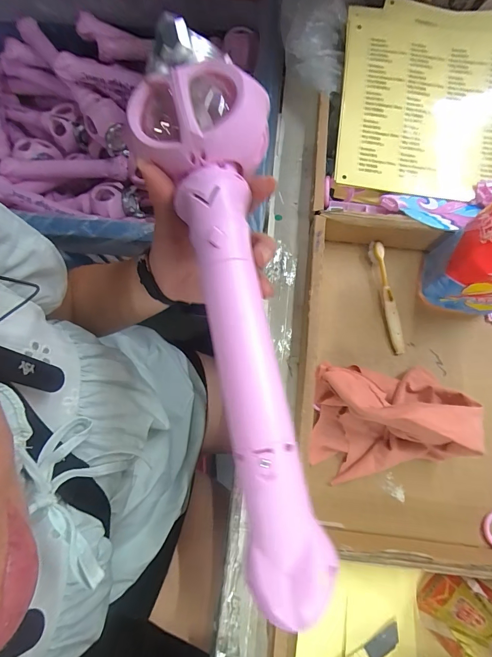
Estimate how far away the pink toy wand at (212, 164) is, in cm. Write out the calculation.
Edge pixels: (184, 23), (274, 624)
Physical size ~ 37.0 cm
Size in the image = sqrt((274 - 184)**2 + (624 - 23)**2) = 608 px
Focal length ~ 350 px
Depth = focal length * physical size / size in the image = 350 * 37.0 / 608 = 21.3 cm
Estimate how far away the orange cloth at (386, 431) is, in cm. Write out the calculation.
Edge pixels: (311, 431), (484, 431)
Physical size ~ 17.5 cm
Size in the image = 484 - 311 = 173 px
Depth = focal length * physical size / size in the image = 350 * 17.5 / 173 = 35.4 cm
